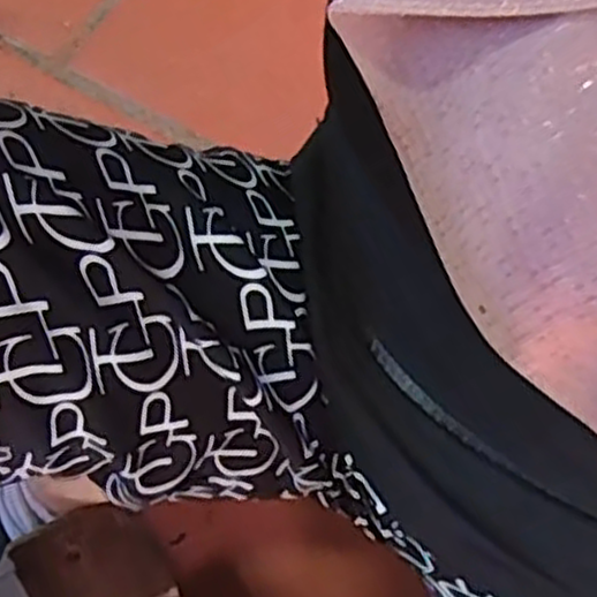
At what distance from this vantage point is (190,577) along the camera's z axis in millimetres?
606

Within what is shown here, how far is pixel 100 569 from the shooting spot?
1.587ft

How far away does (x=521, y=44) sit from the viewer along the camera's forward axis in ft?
0.563

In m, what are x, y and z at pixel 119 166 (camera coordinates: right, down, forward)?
(-0.073, -0.054, 0.329)

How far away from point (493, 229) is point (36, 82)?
0.644m

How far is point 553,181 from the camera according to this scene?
0.172 meters

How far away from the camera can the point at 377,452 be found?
1.231 feet

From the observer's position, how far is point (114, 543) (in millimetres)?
497

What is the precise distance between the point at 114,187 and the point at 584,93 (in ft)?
0.662

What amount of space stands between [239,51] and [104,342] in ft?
1.791

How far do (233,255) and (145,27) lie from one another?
0.520m

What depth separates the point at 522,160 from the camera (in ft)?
0.578

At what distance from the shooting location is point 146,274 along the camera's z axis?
32.2cm

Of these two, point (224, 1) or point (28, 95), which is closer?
point (28, 95)

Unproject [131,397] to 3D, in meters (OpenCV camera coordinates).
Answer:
(-0.065, 0.038, 0.327)

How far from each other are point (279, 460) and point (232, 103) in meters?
0.444

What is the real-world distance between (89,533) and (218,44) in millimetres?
490

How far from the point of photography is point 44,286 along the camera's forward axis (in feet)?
0.942

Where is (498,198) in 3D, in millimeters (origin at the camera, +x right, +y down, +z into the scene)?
(41, -22, 185)
